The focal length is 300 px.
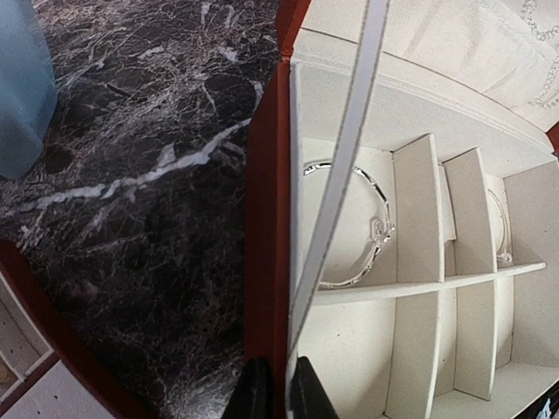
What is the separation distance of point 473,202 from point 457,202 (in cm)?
1.4

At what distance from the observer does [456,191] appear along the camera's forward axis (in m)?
0.174

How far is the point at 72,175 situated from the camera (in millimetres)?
125

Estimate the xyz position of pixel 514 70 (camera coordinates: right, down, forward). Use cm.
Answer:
(14.4, -8.3, 12.3)

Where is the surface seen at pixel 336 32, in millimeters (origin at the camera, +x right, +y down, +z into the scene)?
(29, -80, 117)

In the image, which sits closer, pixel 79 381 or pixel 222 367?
pixel 79 381

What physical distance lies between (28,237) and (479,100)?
256mm

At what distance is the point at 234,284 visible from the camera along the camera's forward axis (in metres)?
0.138

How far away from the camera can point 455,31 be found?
0.110 metres

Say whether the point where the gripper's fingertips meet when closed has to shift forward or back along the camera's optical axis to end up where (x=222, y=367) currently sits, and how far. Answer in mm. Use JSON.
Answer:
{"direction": "forward", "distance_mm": 36}

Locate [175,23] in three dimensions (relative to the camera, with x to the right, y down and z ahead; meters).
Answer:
(-0.060, -0.117, 0.156)

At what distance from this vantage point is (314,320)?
14.3 centimetres

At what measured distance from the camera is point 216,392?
0.410 ft

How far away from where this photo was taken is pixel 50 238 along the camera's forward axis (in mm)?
117

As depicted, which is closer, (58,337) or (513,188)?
(58,337)

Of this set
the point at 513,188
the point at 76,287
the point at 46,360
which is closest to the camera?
the point at 46,360

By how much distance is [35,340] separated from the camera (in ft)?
0.341

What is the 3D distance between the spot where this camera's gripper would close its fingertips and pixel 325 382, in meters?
0.064

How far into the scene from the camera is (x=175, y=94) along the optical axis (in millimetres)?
148

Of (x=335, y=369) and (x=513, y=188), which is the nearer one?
(x=335, y=369)

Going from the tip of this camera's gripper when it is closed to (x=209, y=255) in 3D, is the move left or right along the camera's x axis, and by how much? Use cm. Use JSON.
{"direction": "left", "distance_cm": 3.2}

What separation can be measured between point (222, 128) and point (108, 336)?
0.387ft

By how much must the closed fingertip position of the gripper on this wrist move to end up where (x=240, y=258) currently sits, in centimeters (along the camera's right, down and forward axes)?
(-1.7, -3.1, 4.9)

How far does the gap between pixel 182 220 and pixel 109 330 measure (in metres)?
0.064

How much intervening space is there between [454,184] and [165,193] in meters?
0.178

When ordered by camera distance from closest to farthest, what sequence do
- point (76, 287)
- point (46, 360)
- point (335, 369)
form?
point (46, 360) → point (76, 287) → point (335, 369)

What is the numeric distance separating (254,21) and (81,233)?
6.50 inches
